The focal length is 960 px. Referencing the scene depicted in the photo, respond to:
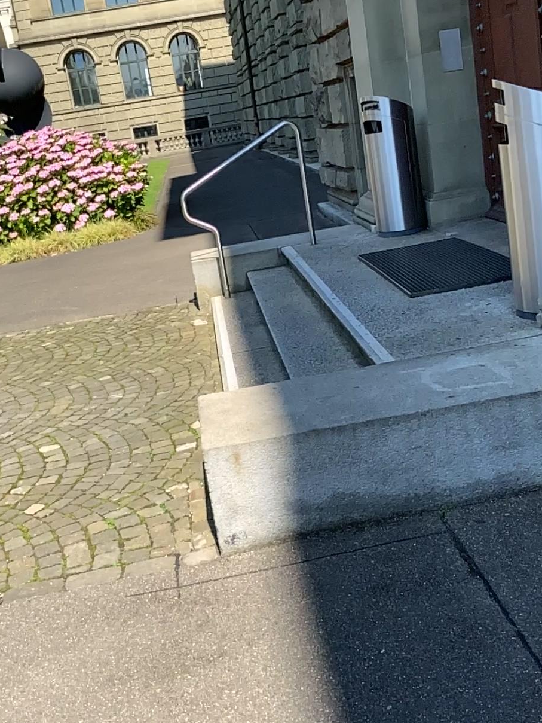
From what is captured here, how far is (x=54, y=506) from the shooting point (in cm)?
414

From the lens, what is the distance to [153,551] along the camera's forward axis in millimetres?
3701

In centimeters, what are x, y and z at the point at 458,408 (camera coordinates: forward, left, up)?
(334, -65, -16)

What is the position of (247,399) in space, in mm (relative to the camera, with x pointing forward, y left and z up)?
(3558, 88, -139)

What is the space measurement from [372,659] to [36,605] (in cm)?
122

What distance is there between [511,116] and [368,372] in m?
1.27

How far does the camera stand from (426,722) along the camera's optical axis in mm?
2352

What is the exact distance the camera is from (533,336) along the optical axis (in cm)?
391

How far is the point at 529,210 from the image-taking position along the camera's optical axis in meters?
4.07

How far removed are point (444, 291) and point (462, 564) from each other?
7.11 ft

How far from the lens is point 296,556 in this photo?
329 cm

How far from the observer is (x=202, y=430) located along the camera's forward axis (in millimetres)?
3453

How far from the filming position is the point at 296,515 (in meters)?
3.37

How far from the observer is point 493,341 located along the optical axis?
3.99m

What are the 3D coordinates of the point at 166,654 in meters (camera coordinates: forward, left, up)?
(2.85, 0.31, -0.86)
